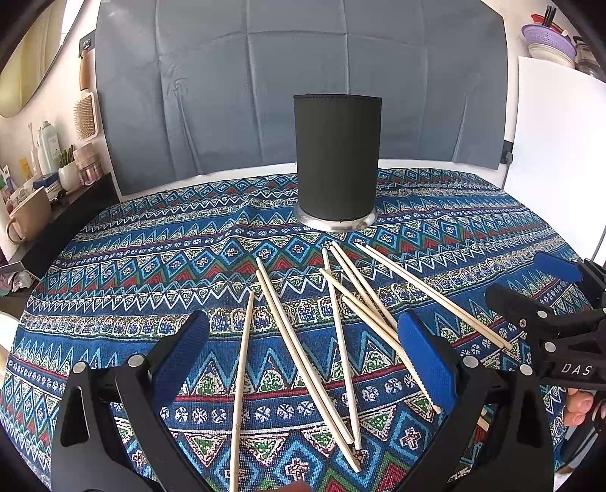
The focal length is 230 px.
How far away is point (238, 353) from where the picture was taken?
162 mm

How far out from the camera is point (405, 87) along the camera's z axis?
16.59 inches

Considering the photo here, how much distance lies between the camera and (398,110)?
456 mm

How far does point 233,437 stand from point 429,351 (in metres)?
0.124

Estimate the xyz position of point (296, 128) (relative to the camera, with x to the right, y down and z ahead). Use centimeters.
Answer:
(-0.6, -14.1, 25.4)

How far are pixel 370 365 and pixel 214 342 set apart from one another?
0.395 feet

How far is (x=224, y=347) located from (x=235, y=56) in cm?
50.4

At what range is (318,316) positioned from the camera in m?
0.189

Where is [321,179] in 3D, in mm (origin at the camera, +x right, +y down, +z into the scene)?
(23, -78, 264)

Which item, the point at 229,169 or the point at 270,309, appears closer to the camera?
the point at 270,309

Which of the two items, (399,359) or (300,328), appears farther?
(300,328)

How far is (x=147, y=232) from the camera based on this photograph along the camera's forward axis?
30.8 cm

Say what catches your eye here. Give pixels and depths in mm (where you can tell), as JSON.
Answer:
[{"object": "patterned tablecloth", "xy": [151, 265], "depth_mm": 243}, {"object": "dark shelf", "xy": [87, 197]}]

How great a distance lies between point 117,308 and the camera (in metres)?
0.186

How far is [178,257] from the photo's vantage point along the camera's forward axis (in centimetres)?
25.7

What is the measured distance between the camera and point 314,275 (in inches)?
8.92

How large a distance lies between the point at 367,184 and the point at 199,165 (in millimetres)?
390

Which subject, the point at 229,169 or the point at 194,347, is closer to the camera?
the point at 194,347
